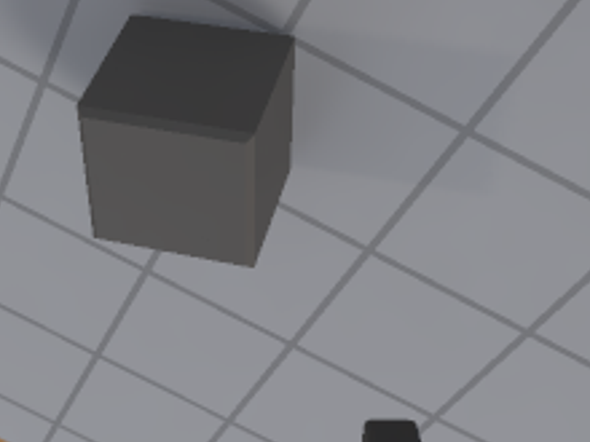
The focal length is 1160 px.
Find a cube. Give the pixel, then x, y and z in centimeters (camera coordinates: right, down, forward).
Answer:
(189,137), at (-1.8, -1.4, 19.6)

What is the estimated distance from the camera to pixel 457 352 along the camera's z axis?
0.263 metres

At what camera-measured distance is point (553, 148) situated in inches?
8.67

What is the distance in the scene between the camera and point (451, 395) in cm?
27.3

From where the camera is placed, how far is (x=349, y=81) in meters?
0.220

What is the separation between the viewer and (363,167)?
9.19 inches

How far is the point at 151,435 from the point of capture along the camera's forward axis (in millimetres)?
313
